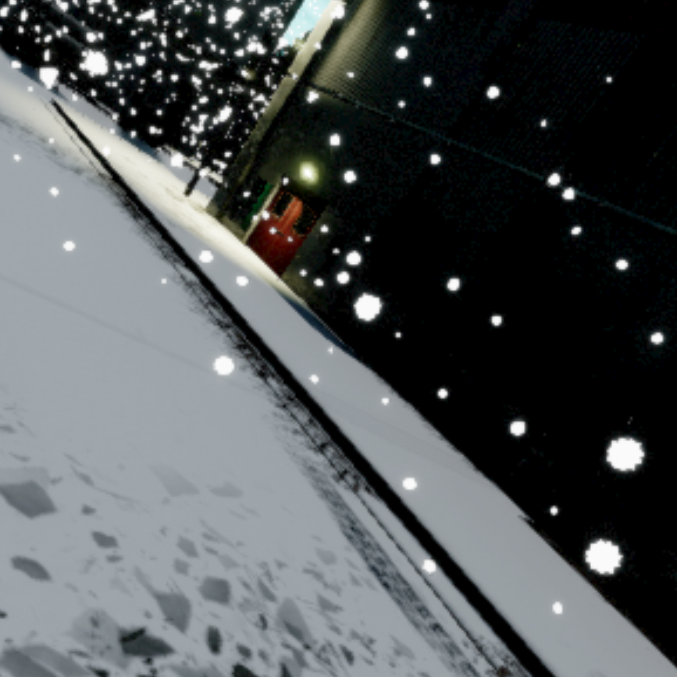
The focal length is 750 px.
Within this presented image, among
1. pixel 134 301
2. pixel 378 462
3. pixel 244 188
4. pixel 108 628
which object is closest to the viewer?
pixel 108 628

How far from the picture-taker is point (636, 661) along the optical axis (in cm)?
863

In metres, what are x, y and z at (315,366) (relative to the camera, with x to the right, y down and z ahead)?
(-0.45, 0.54, 12.67)

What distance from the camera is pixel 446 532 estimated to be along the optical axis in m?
8.42

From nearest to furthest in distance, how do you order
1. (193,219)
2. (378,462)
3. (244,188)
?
1. (378,462)
2. (193,219)
3. (244,188)

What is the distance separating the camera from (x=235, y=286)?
1501 centimetres

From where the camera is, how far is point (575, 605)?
30.2 ft

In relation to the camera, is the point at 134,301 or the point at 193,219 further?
the point at 193,219

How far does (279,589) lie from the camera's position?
211 inches

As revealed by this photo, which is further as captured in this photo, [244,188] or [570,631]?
[244,188]

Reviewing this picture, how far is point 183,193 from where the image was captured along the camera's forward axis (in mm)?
25819

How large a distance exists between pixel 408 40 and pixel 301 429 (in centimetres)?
1462

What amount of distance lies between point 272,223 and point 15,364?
56.3 ft

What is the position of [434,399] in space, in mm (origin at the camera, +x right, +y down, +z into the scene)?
(1844, 1312, 15341)

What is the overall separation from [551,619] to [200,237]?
42.7 feet

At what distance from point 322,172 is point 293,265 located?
282 cm

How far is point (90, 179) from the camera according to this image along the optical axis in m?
17.8

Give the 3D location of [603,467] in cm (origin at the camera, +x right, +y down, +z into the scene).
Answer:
(412, 213, 1230)

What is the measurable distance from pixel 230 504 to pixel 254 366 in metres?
5.05

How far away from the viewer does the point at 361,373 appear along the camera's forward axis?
1510 centimetres

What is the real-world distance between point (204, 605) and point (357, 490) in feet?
14.0

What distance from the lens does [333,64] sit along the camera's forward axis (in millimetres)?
23538

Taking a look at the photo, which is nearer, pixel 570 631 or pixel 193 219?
pixel 570 631
